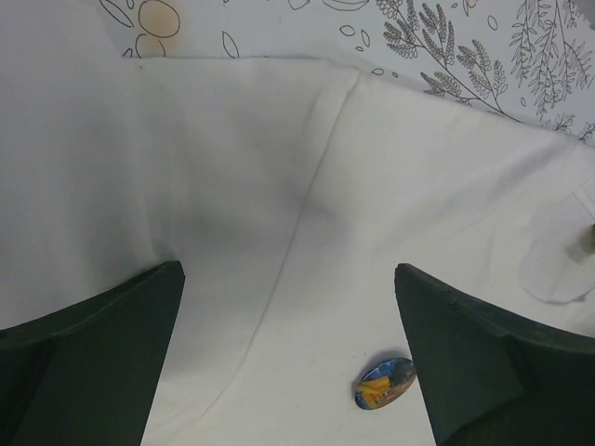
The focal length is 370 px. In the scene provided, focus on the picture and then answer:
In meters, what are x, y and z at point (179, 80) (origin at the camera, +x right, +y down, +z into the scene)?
(-0.039, -0.051, 0.127)

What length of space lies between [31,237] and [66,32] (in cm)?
7.0

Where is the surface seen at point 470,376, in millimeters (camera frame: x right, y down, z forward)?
(44, 36, 87)

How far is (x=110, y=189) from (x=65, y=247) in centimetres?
2.8

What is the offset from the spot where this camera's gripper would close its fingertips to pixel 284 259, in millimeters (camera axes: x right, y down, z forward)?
(-1, -3, 21)

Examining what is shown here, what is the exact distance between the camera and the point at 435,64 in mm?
161

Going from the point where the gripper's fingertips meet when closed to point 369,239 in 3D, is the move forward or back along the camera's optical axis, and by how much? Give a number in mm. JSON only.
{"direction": "forward", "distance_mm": 34}

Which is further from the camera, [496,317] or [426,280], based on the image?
[426,280]

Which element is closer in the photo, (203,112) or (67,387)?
(67,387)

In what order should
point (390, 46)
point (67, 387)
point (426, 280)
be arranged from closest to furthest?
1. point (67, 387)
2. point (426, 280)
3. point (390, 46)

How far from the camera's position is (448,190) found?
7.50 inches

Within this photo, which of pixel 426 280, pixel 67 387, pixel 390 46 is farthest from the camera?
pixel 390 46

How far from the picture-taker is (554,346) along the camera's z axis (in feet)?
0.217

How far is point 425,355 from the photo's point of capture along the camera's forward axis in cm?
11.6

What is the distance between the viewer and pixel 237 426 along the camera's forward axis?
0.199 metres

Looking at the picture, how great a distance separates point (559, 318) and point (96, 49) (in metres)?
0.344

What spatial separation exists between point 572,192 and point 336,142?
6.95 inches

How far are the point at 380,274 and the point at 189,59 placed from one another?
0.451 feet

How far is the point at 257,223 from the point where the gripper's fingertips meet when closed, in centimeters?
2.5

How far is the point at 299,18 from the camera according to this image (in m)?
0.133

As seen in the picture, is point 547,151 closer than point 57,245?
No

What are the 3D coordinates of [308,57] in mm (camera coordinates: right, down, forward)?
(7, -65, 140)

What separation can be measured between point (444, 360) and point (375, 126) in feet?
0.332

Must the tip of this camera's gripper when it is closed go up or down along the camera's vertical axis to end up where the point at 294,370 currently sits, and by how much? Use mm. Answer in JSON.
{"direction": "down", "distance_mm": 61}

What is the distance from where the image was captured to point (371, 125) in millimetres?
160

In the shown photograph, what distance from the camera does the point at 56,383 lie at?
7.1cm

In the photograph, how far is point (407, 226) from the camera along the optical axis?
189 millimetres
